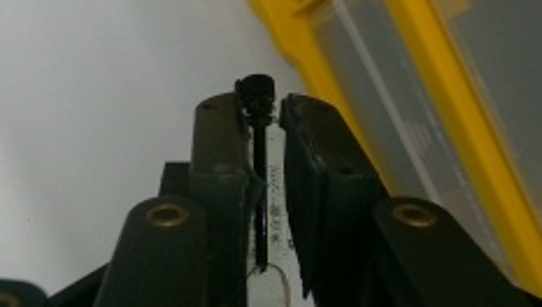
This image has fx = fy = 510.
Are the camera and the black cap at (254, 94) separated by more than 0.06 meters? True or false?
true
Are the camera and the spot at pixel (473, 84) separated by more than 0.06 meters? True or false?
true
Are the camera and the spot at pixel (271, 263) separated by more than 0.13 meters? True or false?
false
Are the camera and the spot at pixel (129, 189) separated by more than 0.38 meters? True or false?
false
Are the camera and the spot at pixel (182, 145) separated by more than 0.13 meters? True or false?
true
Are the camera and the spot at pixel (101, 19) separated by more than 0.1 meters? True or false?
true
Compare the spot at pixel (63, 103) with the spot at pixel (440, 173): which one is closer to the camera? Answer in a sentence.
Of the spot at pixel (63, 103) and the spot at pixel (440, 173), nearest the camera position is the spot at pixel (440, 173).
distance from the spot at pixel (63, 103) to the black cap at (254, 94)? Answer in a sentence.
The 3D distance between the spot at pixel (63, 103) and the black cap at (254, 94) comes to 0.175 meters.
